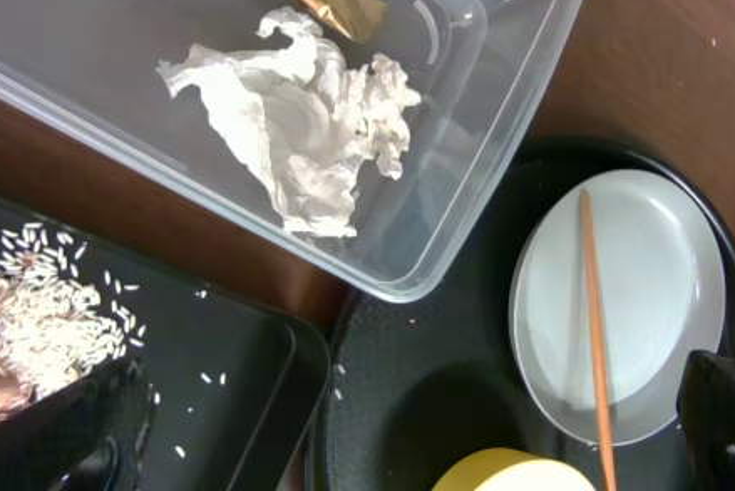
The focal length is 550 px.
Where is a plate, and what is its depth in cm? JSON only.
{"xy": [662, 267], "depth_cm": 40.6}
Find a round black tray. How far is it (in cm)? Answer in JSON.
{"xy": [427, 404], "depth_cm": 33.0}
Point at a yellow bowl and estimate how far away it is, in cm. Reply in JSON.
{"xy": [513, 465], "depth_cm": 30.3}
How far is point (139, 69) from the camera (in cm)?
26.7
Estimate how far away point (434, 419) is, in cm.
33.2
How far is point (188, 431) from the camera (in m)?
0.27
